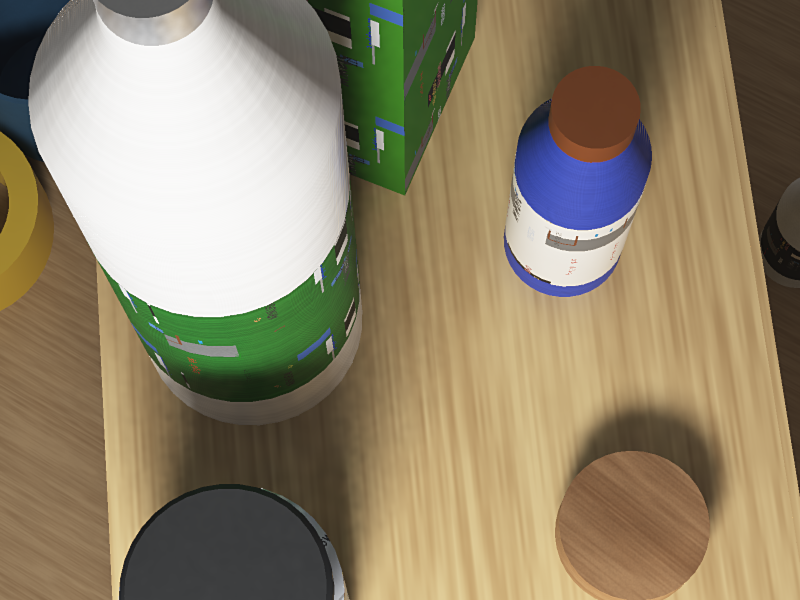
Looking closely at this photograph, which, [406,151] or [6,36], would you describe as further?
[6,36]

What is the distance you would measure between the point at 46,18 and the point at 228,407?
1.544ft

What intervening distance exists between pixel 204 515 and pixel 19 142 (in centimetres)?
53.0

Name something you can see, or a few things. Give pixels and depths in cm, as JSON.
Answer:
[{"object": "bottle", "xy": [577, 183], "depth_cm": 63.0}]

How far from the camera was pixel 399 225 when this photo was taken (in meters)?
0.746

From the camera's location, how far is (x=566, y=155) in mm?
623

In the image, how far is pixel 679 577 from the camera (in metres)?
0.683

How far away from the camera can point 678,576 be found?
0.683m

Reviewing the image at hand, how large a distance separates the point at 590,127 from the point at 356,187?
0.166 m

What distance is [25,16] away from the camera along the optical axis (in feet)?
3.540

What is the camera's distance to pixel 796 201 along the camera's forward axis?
0.989 meters

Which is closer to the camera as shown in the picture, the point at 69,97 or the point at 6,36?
the point at 69,97

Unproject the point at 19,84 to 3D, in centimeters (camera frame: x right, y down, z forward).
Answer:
(-23.0, -13.0, 109.9)

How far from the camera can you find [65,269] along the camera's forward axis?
1.070m

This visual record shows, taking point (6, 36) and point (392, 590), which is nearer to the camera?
point (392, 590)

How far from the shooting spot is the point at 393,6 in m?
0.583

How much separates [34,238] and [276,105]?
57.5 centimetres

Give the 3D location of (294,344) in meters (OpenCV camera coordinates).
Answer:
(-0.037, 0.015, 0.631)
